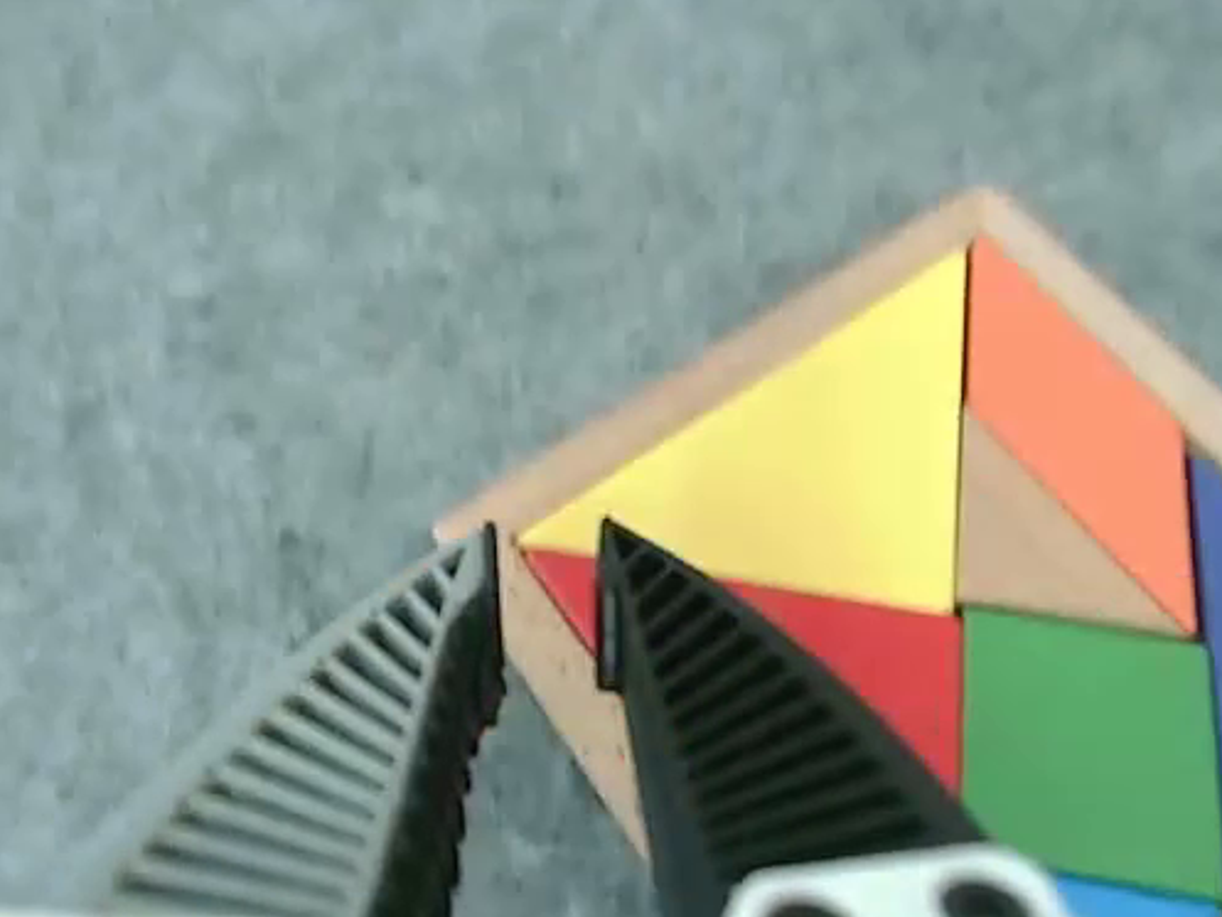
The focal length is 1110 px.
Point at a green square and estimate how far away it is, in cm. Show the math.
Pixel: (1092, 758)
Endpoints: (966, 731), (1218, 773)
Size in the image = √((1218 − 966)² + (773 − 731)²) = 255 px
Actual size ≈ 3.6 cm
Depth = focal length × actual size / size in the image = 1110 × 3.6 / 255 = 15.7 cm
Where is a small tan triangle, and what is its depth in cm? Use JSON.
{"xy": [1026, 556], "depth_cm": 17.4}
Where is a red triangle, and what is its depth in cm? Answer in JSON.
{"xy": [896, 655], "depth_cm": 16.6}
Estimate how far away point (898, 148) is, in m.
0.221
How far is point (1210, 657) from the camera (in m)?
0.167
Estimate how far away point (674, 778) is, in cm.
9.1
